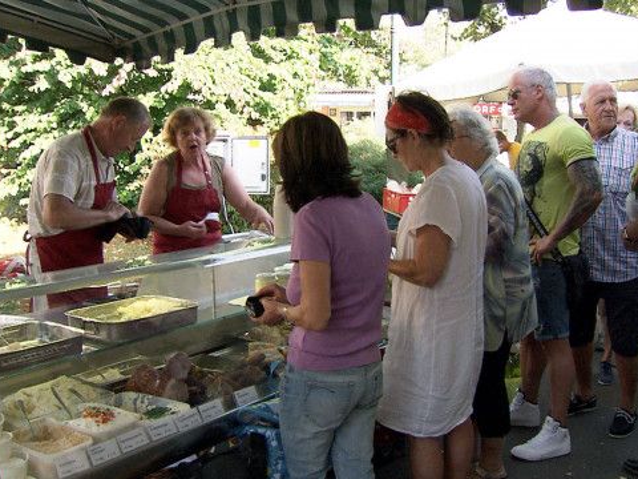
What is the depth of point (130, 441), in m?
2.152
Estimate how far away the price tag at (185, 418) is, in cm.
232.4
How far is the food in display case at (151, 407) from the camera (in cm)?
236.1
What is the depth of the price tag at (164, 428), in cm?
223.8
